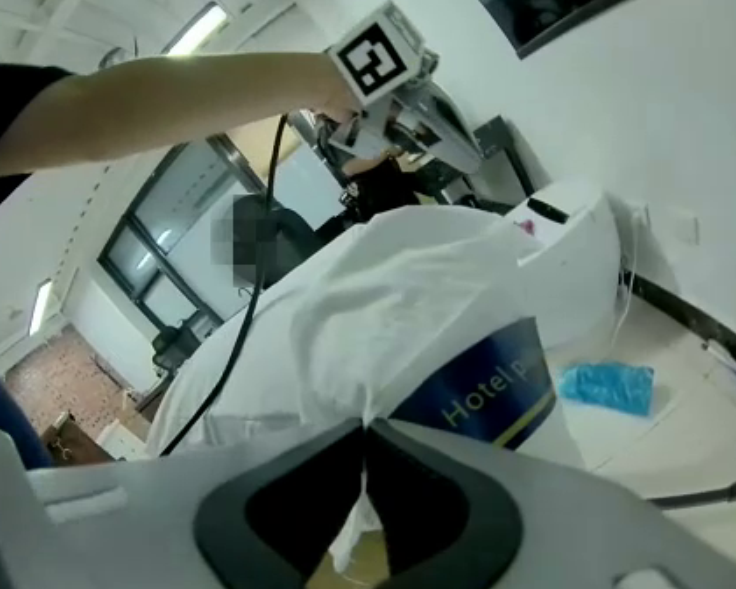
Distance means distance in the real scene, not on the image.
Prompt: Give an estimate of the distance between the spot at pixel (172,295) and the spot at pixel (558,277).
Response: roughly 161.9 inches

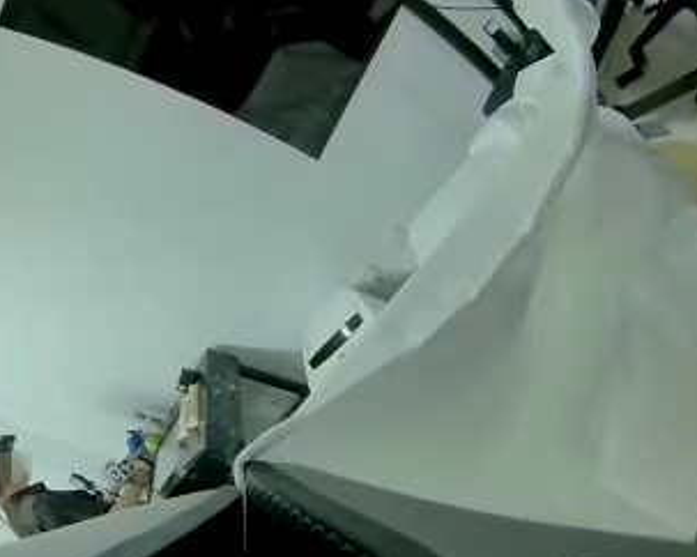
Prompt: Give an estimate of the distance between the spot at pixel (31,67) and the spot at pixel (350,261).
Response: roughly 51.6 inches

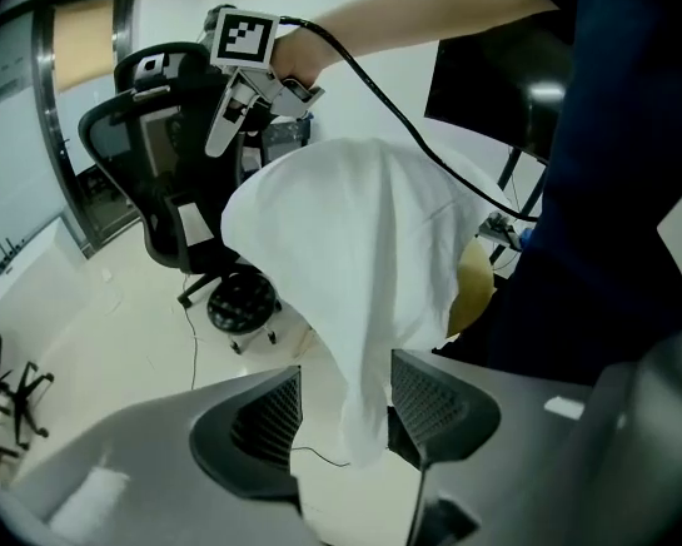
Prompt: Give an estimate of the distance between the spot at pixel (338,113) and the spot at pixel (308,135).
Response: roughly 12.0 inches

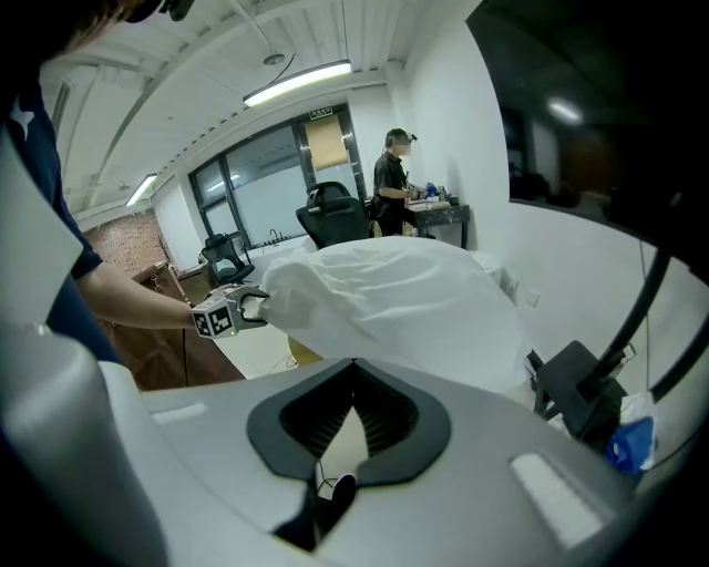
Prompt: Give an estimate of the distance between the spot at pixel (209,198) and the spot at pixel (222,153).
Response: roughly 38.3 inches

